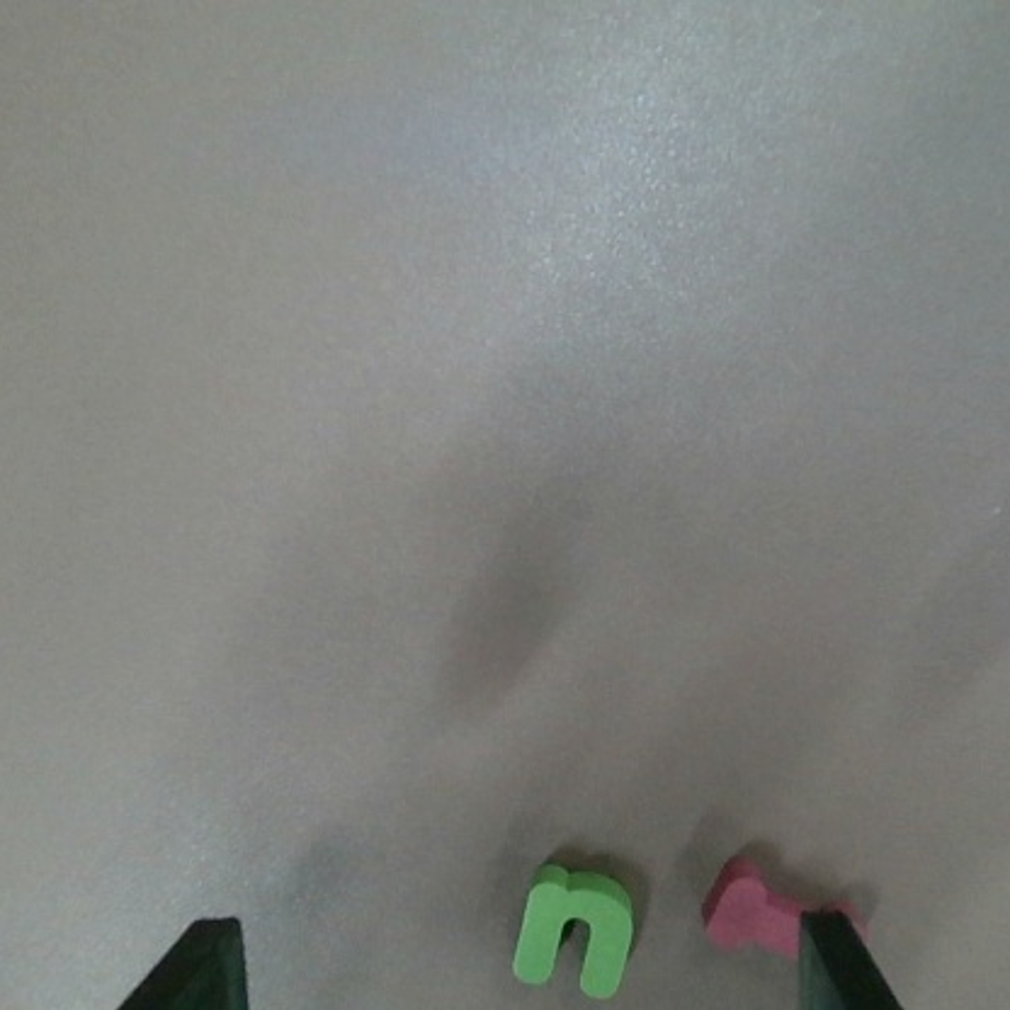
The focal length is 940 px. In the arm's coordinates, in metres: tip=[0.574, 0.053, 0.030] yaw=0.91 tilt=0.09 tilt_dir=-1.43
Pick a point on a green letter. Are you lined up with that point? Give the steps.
Green letter: pixel (593, 899)
Where the gripper would land: (543, 833)
Gap right in the image ≈ 0.011 m
Gap up in the image ≈ -0.011 m
Image right, in the arm's axes = (cos(yaw), sin(yaw)) = (cos(0.91), sin(0.91)) = (0.614, 0.790)
Image up, in the arm's axes = (-sin(yaw), cos(yaw)) = (-0.790, 0.614)
Move = gap right * image right + gap up * image up = 0.011 * (0.614, 0.790) + (-0.011) * (-0.790, 0.614) = (0.015, 0.002) m
New position = tip + move = (0.574, 0.053) + (0.015, 0.002) = (0.589, 0.055) m
Length of the move = sqrt(0.015^2 + 0.002^2) = 0.015 m
Lined up (within 0.02 m)? 0.015 < 0.02, so yes
